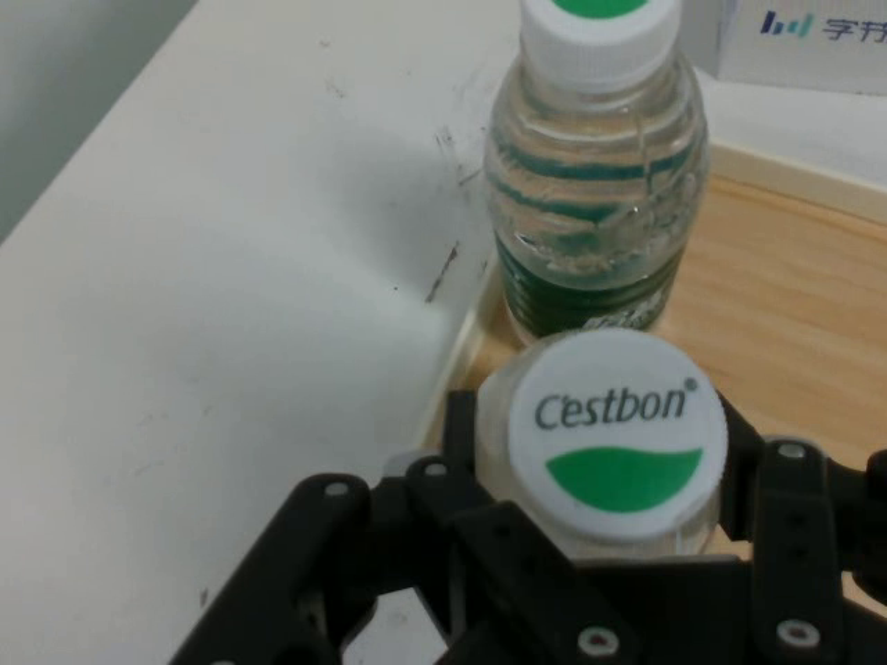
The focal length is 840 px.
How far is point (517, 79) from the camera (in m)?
0.191
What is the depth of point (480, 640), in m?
0.103
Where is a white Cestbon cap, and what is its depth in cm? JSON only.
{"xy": [584, 45], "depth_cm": 16.4}
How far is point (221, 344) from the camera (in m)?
0.353
